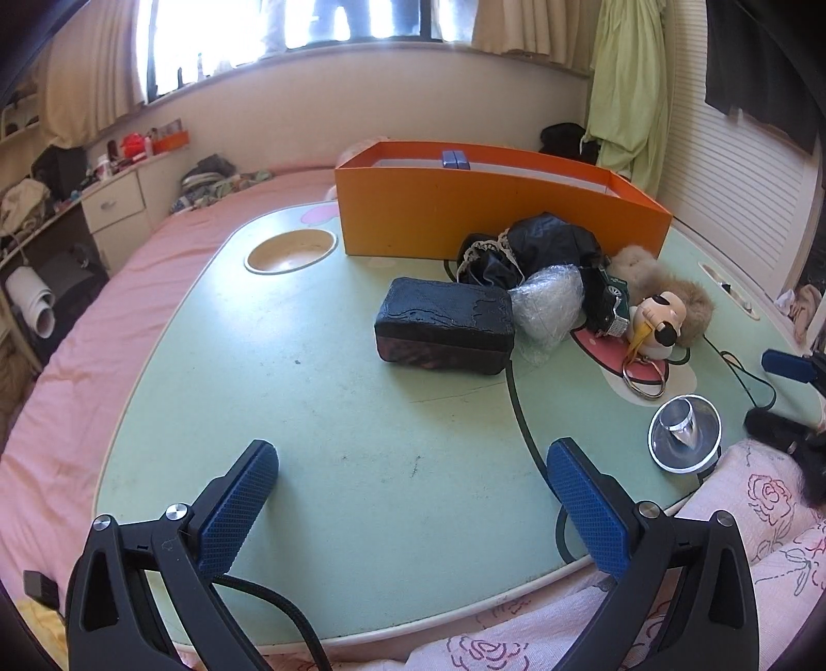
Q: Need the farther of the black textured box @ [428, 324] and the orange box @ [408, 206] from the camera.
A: the orange box
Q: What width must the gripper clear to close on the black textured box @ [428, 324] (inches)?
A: approx. 1.5 in
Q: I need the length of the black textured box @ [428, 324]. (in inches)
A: approx. 2.2 in
